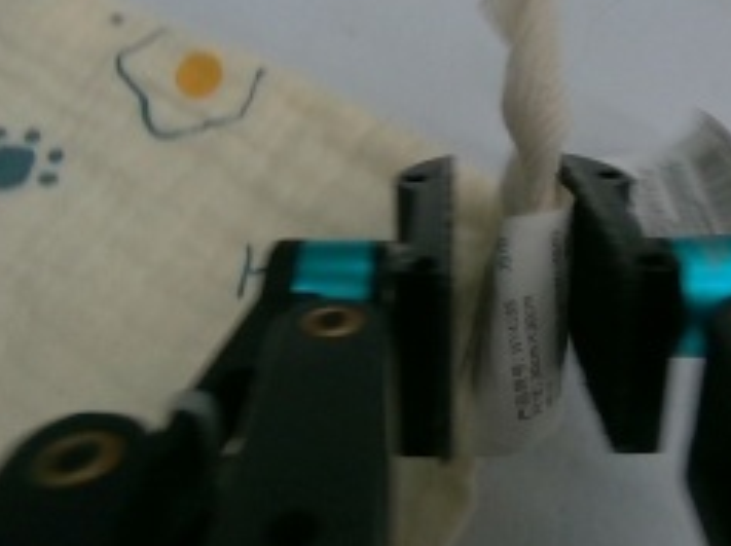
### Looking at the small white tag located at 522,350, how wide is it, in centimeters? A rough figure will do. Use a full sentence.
Width-wise, the small white tag located at 522,350 comes in at 1 centimeter.

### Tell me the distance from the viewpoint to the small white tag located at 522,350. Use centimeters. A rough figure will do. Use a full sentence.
Looking through the camera, the small white tag located at 522,350 is about 8 centimeters away.

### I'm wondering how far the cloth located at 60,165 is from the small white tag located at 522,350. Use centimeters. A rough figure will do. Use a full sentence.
The distance of the small white tag located at 522,350 from the cloth located at 60,165 is about 10 centimeters.

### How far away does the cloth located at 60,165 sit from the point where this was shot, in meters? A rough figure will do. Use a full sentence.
The distance from the camera to the cloth located at 60,165 is 0.13 meters.

